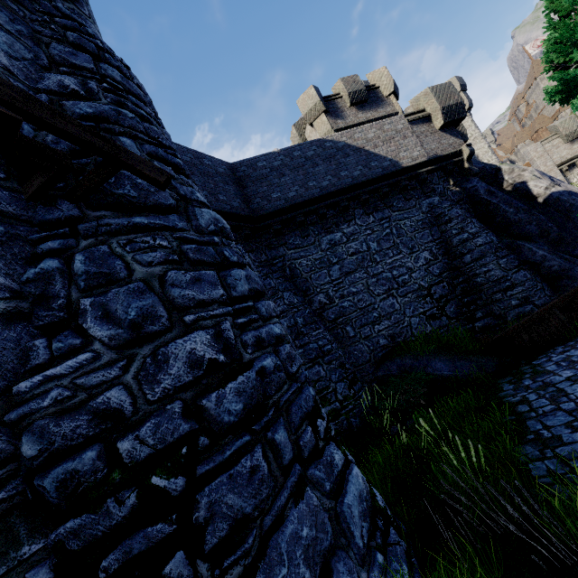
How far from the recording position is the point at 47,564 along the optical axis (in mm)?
1907

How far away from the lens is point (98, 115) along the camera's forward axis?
150 inches

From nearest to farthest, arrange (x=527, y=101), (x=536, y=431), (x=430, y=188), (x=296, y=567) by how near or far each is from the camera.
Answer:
1. (x=296, y=567)
2. (x=536, y=431)
3. (x=430, y=188)
4. (x=527, y=101)

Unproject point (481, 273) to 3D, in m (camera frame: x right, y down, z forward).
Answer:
(7.51, -0.62, 11.25)

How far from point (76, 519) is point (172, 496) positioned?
63 centimetres

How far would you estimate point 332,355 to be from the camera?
929 cm

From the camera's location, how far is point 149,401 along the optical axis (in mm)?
2393

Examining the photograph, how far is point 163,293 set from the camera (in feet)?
9.21

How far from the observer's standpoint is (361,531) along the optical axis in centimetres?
323

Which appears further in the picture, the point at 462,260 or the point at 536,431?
the point at 462,260

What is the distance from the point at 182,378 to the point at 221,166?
397 inches

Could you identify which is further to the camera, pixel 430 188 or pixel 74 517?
pixel 430 188

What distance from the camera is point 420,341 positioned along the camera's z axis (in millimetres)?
9789

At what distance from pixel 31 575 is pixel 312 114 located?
2074 cm

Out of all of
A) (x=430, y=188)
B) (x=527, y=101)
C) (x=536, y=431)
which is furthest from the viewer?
(x=527, y=101)

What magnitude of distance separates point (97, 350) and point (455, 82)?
4377 centimetres

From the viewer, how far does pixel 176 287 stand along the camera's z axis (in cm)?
286

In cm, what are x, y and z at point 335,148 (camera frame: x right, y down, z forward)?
(198, -598, 1230)

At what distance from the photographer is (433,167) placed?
12.8 meters

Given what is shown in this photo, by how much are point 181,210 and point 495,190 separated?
45.6ft

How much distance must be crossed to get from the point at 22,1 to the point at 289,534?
752 centimetres

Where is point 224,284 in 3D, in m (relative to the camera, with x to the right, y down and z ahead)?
(-0.81, -0.05, 3.62)

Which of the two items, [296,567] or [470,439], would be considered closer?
[296,567]
